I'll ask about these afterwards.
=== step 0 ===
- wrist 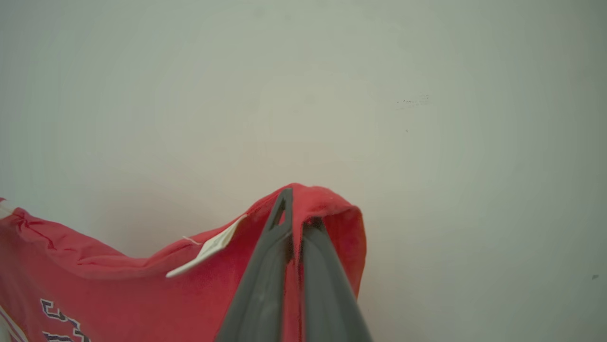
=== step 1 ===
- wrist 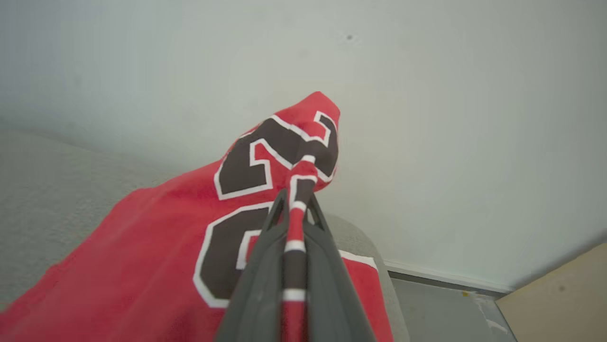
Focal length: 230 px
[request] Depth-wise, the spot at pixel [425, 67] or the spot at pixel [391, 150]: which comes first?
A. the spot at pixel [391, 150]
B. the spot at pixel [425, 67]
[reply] B
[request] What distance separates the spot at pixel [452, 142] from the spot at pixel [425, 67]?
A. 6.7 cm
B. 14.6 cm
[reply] B
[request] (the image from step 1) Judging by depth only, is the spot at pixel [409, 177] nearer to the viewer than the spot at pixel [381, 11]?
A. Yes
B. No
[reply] B
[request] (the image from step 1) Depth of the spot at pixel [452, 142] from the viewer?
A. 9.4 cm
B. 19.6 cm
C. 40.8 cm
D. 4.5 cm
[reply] C
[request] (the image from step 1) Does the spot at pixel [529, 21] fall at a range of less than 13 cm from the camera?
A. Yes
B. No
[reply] B
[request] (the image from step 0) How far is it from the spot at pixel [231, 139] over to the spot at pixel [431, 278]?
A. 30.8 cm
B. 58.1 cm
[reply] A
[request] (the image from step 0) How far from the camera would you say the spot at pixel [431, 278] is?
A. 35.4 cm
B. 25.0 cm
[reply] B
